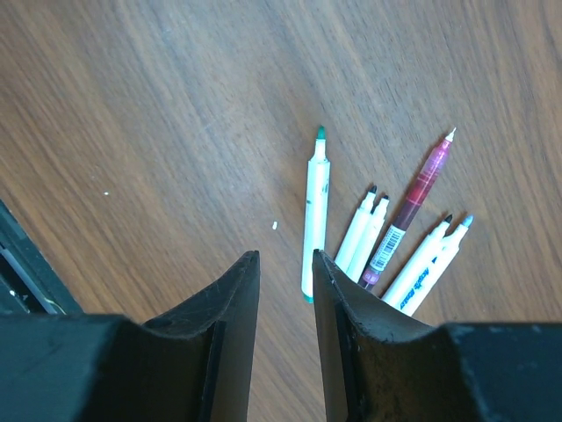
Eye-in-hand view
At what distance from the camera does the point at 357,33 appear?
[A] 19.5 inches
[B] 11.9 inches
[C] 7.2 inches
C

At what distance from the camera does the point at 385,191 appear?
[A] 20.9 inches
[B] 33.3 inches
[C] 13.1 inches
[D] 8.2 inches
D

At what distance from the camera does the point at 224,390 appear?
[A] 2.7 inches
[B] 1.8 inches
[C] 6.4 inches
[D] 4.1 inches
A

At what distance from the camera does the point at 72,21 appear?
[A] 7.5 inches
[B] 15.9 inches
A

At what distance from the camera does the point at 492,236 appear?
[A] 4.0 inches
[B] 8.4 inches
B

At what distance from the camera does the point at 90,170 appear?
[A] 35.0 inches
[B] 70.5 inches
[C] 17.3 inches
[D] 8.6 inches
D

